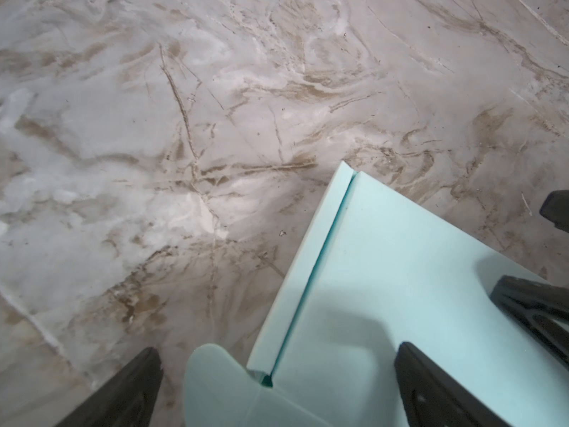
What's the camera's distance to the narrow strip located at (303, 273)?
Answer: 10.3 cm
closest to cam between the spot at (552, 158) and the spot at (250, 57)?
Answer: the spot at (250, 57)
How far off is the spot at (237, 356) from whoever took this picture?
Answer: 12.2 cm
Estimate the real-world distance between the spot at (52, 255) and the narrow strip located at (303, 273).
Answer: 12.9 cm
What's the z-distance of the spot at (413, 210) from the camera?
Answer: 12.5 cm
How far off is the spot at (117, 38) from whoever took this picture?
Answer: 17.0 cm
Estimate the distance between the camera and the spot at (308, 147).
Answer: 17.5 cm
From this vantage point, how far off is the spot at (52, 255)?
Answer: 11.9 cm
